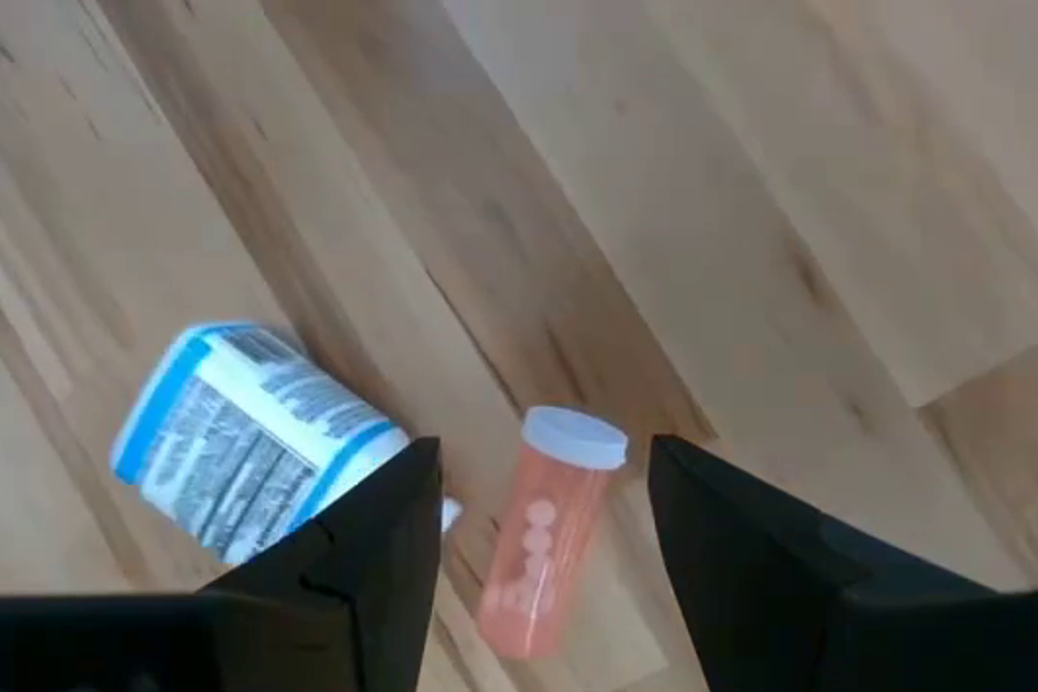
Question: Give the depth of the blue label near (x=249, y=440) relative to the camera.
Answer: approx. 15.4 cm

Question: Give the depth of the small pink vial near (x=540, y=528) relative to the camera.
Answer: approx. 16.9 cm

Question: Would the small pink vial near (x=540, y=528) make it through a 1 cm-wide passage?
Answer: no

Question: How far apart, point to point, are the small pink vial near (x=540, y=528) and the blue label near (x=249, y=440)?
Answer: approx. 7.8 cm

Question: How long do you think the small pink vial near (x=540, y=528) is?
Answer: approx. 7.1 cm

